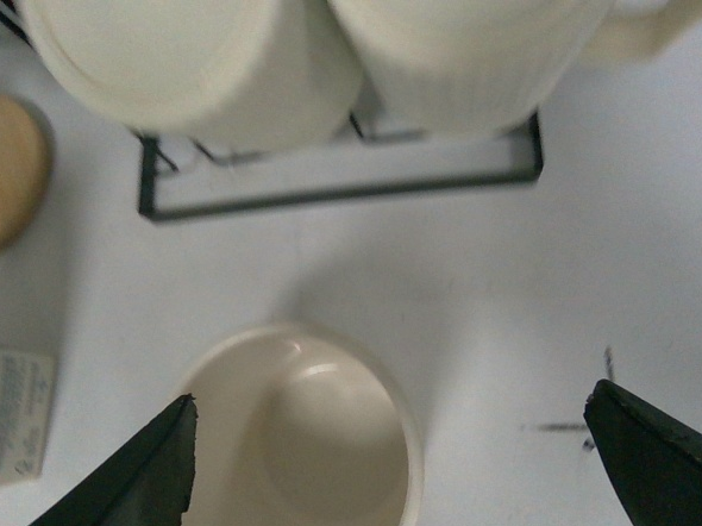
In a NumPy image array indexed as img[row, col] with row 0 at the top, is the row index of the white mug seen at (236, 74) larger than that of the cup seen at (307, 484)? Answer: No.
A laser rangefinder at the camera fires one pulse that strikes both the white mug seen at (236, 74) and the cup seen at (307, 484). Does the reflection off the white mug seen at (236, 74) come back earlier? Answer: Yes.
